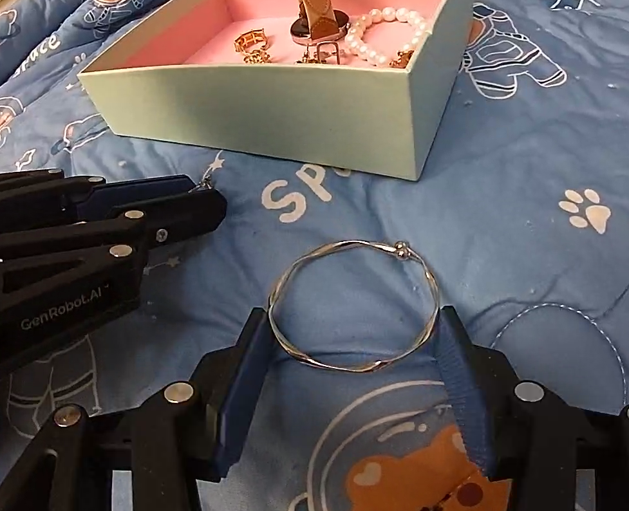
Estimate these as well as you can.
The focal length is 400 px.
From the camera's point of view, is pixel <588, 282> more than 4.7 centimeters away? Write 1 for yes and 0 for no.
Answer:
1
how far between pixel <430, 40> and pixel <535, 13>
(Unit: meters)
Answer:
0.154
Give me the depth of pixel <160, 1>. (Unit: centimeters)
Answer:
34.7
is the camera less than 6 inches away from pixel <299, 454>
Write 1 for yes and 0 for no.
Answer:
1
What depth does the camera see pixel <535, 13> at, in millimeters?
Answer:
196
